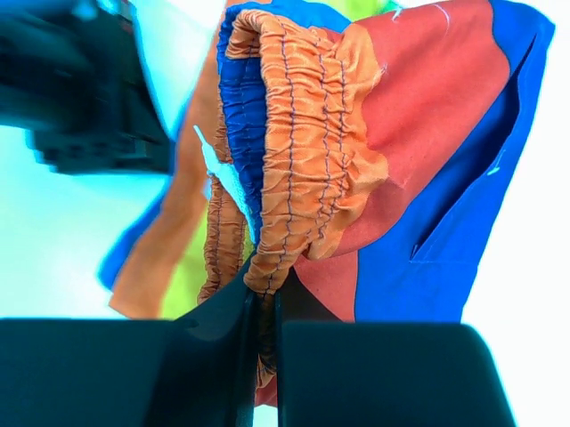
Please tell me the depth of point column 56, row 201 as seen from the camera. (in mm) 307
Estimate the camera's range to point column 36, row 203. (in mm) 307
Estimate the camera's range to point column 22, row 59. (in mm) 157
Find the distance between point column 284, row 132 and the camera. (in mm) 92
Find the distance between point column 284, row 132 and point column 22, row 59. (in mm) 144
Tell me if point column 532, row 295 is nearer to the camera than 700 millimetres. yes
